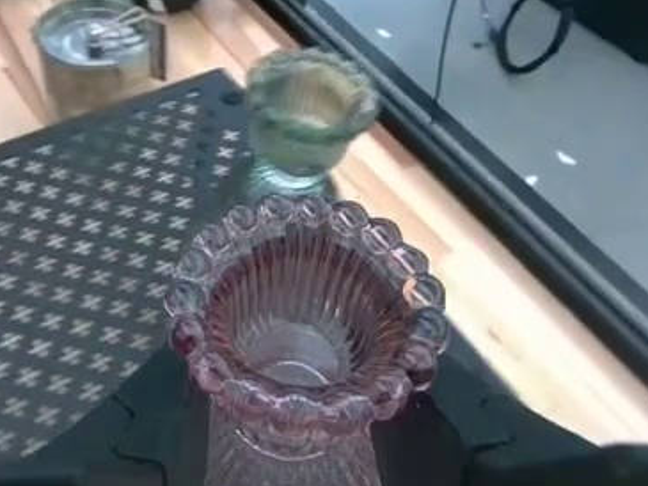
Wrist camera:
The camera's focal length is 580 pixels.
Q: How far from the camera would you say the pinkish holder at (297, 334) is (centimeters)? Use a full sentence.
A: The camera sees the pinkish holder at (297, 334) at a depth of 10.2 cm.
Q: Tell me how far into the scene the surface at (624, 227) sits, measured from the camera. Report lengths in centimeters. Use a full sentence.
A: Looking through the camera, the surface at (624, 227) is about 178.6 cm away.
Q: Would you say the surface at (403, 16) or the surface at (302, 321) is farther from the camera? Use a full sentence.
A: Out of the surface at (403, 16) and the surface at (302, 321), the one further from the camera is the surface at (403, 16).
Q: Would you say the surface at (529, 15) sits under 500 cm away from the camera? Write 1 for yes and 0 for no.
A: 1
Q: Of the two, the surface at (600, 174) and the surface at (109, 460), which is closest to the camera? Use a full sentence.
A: In this photo, of the surface at (600, 174) and the surface at (109, 460), the one closer to the camera is the surface at (109, 460).
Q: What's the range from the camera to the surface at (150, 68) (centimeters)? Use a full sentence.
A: The camera depth at the surface at (150, 68) is 38.8 cm.
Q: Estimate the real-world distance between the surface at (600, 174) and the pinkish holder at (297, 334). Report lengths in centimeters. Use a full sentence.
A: The direct distance between the surface at (600, 174) and the pinkish holder at (297, 334) works out to 198.1 cm.
